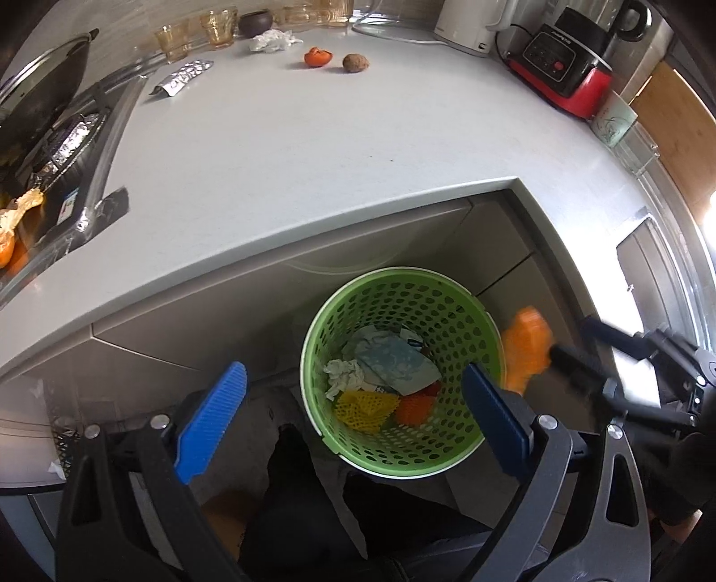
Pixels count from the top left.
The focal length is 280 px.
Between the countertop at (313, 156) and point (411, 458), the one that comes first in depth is the countertop at (313, 156).
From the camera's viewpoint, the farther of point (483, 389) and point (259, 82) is point (259, 82).
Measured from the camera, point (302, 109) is 0.239 m away.
